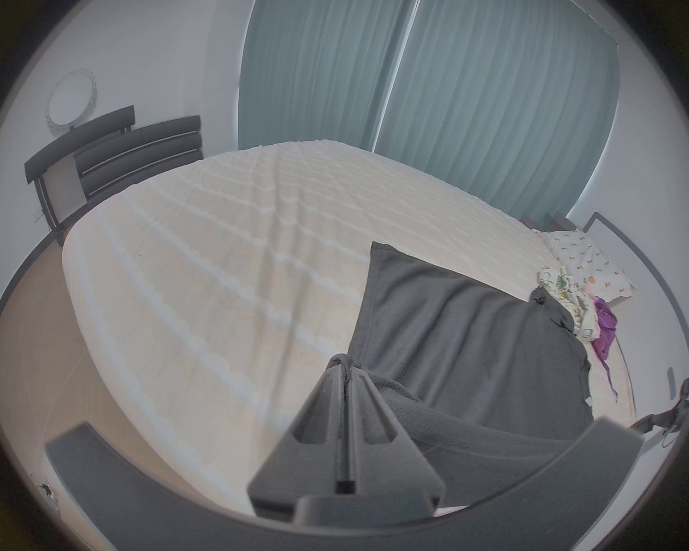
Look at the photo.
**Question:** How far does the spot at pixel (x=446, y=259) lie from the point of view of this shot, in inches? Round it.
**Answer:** 14 in

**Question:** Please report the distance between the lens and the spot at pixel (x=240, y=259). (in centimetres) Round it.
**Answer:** 23 cm

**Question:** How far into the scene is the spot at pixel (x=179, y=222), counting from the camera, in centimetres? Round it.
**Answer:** 25 cm

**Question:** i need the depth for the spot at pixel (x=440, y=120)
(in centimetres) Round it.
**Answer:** 102 cm

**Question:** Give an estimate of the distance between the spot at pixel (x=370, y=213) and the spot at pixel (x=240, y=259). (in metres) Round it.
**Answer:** 0.29 m

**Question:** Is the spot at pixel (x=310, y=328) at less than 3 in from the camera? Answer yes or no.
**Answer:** No

